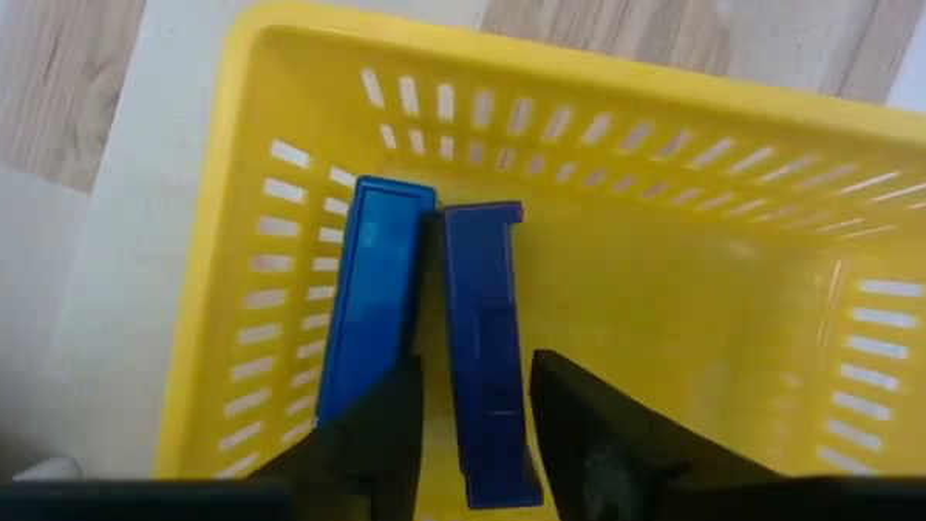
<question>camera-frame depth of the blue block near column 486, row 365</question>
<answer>~9.3 cm</answer>
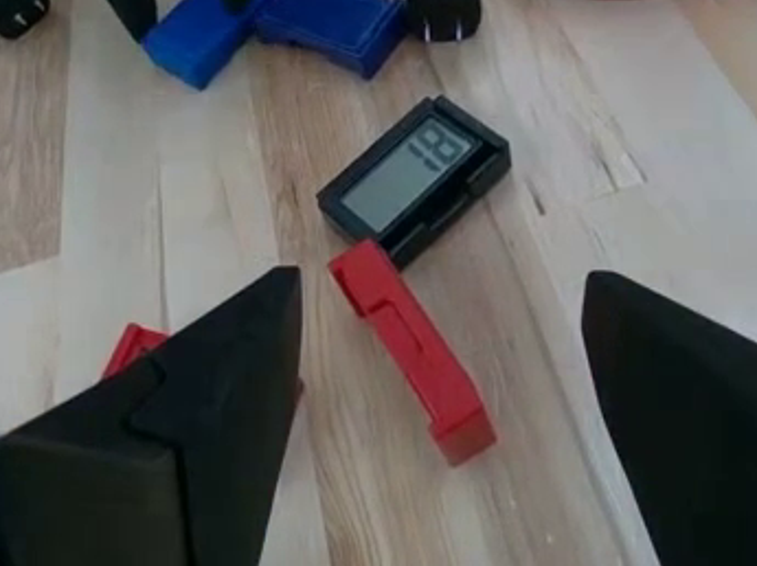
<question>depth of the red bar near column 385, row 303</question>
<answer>~20.4 cm</answer>
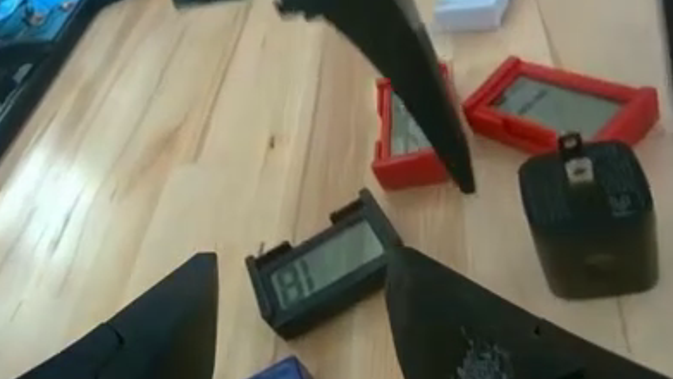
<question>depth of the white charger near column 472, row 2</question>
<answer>~28.6 cm</answer>
